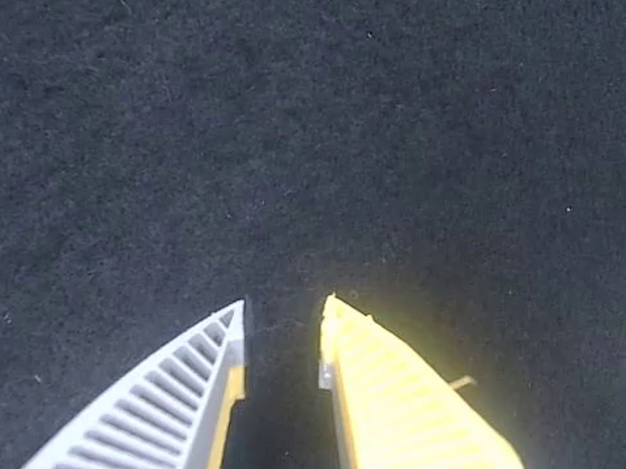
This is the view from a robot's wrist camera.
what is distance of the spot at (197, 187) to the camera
174mm
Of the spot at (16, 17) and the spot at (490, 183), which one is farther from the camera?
the spot at (490, 183)
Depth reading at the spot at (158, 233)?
168mm
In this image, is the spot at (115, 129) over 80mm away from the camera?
yes
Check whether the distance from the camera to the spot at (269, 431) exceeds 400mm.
no
